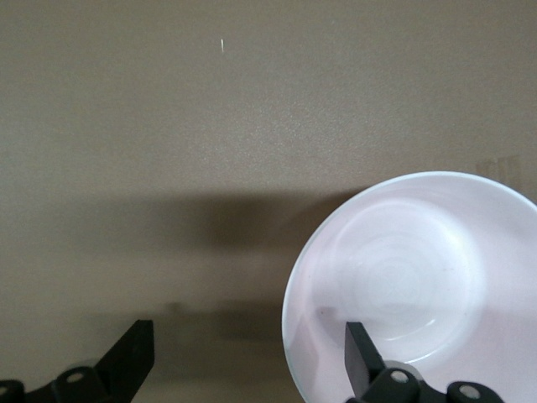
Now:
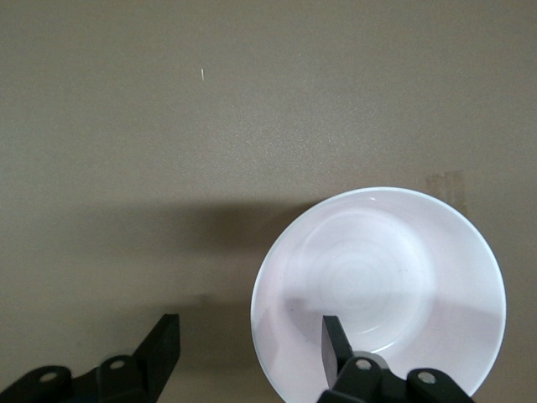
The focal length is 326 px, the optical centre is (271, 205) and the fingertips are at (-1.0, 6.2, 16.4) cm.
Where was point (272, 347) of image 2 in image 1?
[310, 359]
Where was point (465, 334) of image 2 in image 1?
[527, 347]
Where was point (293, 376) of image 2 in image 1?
[328, 391]
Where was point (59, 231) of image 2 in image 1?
[63, 223]
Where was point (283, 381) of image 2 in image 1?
[319, 398]
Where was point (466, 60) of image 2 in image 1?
[528, 26]
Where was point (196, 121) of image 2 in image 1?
[215, 99]
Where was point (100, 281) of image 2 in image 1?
[108, 279]
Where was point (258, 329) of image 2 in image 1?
[294, 340]
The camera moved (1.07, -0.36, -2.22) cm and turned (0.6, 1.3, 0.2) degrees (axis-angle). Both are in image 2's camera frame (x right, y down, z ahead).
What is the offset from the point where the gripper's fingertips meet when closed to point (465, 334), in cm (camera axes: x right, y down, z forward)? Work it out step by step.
Match in image 1: (527, 347)
Lens distortion: small
With the camera's turn undone = (527, 347) rotated by (-0.6, -1.3, -0.2) degrees = (517, 348)
Parallax in x = 517 - 465 = 52 px
Pixels from centre = 517 - 271 = 246 px
Depth = (focal length · move right - pixels from centre · move ahead) / parallax = (326 · 1.07 - 246 · (-2.22)) / 52 = (348.82 - (-546.12)) / 52 = 894.94 / 52 = 17.2 cm
Right of the camera ≈ 10.4 cm
Down from the camera ≈ 6.9 cm
Offset = (right, down, depth) - fingertips = (10.4, 6.9, 17.2) - (-1.0, 6.2, 16.4) = (11.4, 0.7, 0.8) cm
Is that point where the fingertips would close? no
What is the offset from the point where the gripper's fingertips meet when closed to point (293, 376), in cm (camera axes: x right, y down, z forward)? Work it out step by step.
Match in image 1: (328, 391)
Lens distortion: small
With the camera's turn undone = (328, 391) rotated by (-0.6, -1.3, -0.2) degrees = (321, 395)
Parallax in x = 321 - 293 = 28 px
Pixels from centre = 321 - 271 = 50 px
Depth = (focal length · move right - pixels from centre · move ahead) / parallax = (326 · 1.07 - 50 · (-2.22)) / 28 = (348.82 - (-111)) / 28 = 459.82 / 28 = 16.4 cm
Right of the camera = (x - centre x) · depth / focal length = (293 - 271) · 16.4 / 326 = 1.1 cm
Down from the camera = (y - centre y) · depth / focal length = (376 - 205) · 16.4 / 326 = 8.6 cm
Offset = (right, down, depth) - fingertips = (1.1, 8.6, 16.4) - (-1.0, 6.2, 16.4) = (2.1, 2.4, 0.0) cm
Is that point where the fingertips would close? no
